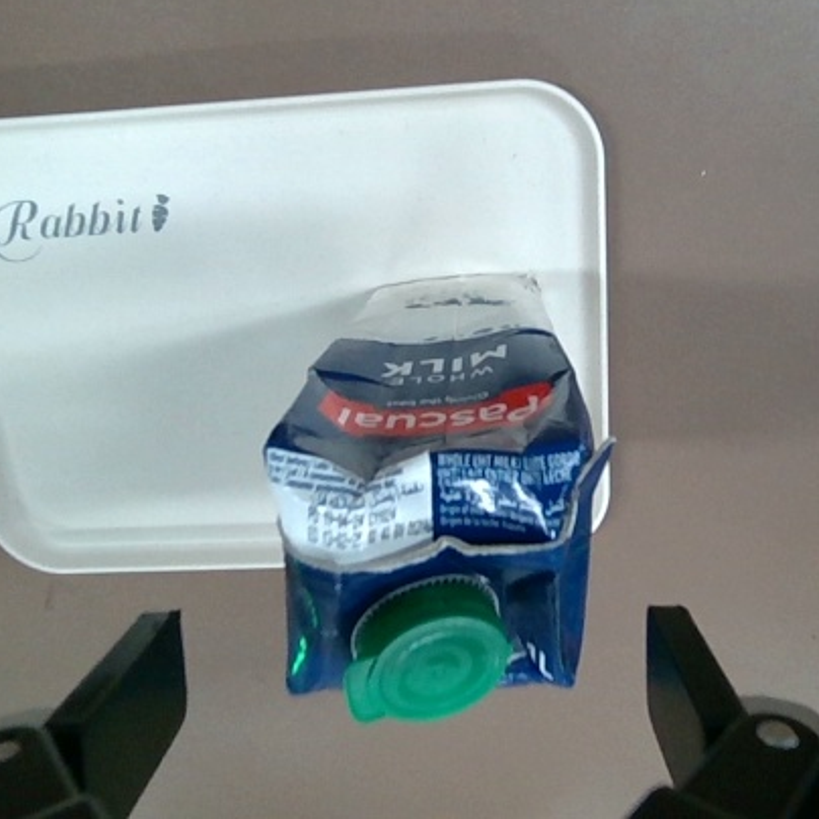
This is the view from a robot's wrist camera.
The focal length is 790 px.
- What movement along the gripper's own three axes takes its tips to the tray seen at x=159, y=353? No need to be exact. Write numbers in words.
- left: thirteen centimetres; up: three centimetres; forward: twenty centimetres
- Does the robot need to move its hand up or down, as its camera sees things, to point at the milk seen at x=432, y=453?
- up
